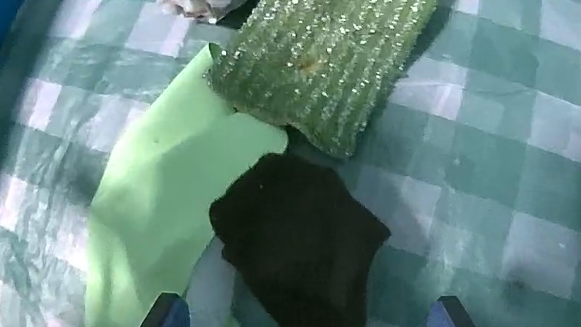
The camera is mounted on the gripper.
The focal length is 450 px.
Operator: Does dragging the light green cloth @ (189, 147) rightward take it away from the middle of the image?
(A) no
(B) yes
Robot: (A) no
Operator: After the wrist spins the camera 360 degrees about its viewing axis, where does the light green cloth @ (189, 147) appear, right or left?
(A) left
(B) right
Robot: (A) left
